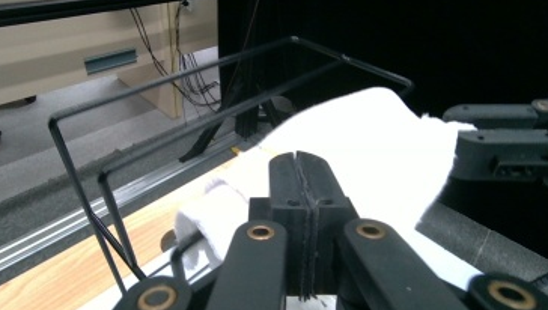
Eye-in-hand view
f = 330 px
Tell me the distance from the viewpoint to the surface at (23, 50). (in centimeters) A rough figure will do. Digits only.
104
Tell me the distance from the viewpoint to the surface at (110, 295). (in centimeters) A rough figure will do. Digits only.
34
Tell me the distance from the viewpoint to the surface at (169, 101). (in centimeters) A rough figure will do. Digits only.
165
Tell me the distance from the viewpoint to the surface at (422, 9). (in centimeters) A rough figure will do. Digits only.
103
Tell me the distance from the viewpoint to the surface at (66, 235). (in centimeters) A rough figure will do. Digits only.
104
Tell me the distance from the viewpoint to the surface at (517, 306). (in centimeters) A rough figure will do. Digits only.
5
